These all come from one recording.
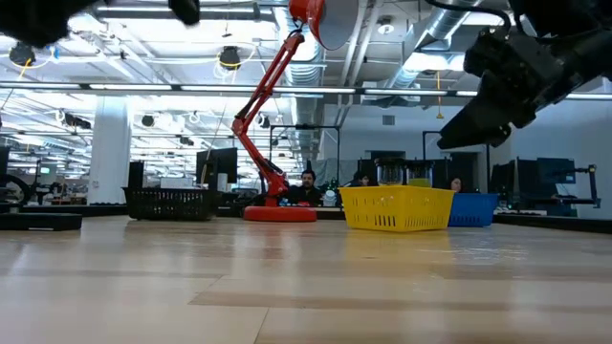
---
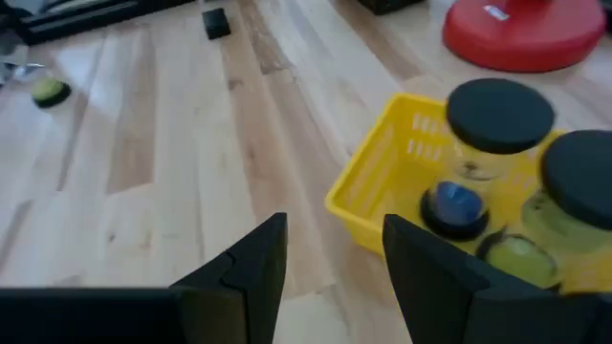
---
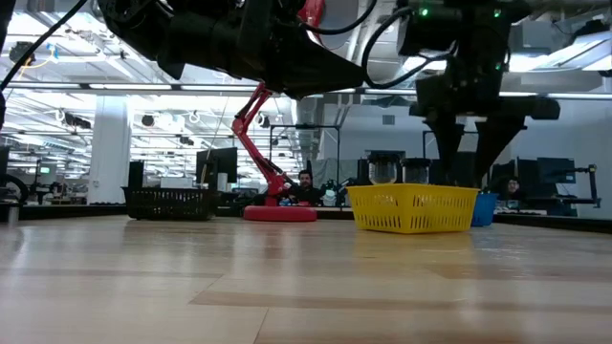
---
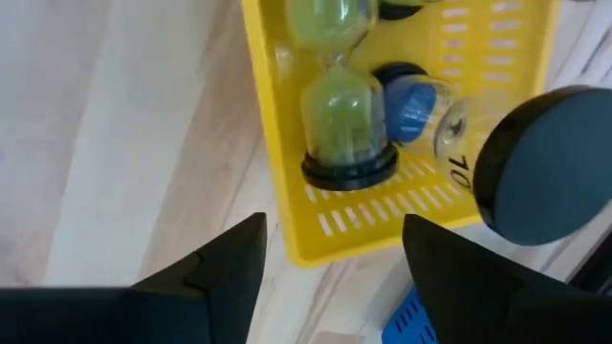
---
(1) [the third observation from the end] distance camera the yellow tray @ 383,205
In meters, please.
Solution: 0.237
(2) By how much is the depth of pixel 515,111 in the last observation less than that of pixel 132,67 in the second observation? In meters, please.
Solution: 0.351
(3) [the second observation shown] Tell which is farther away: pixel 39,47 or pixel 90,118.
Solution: pixel 39,47
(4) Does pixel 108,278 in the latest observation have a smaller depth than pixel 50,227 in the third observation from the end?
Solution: yes
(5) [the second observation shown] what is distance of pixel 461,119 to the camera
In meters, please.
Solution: 0.145
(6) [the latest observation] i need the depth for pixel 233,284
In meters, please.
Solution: 0.072
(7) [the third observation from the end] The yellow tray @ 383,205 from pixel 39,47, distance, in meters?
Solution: 0.632
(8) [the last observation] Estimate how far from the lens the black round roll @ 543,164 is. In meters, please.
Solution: 0.081
